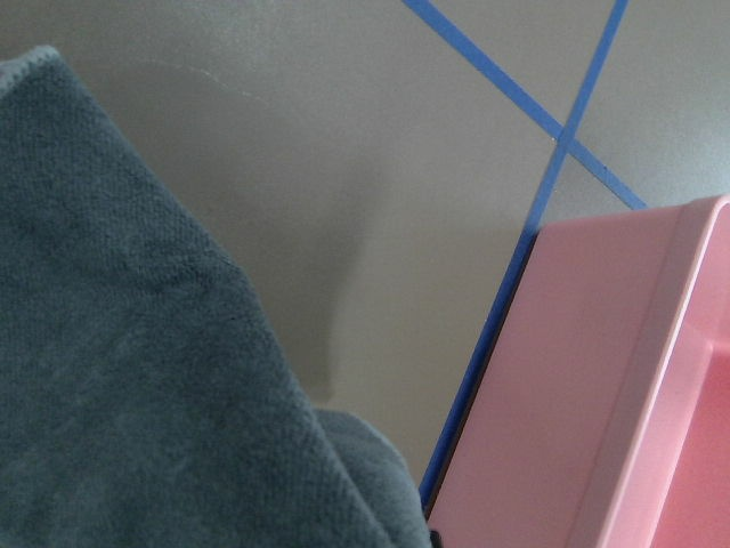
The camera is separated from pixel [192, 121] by 21.8 centimetres.
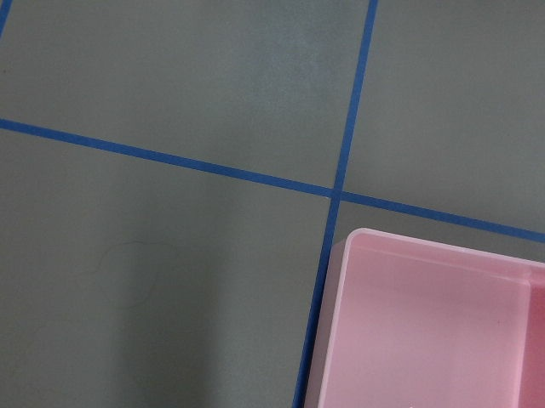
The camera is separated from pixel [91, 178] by 42.0 centimetres.
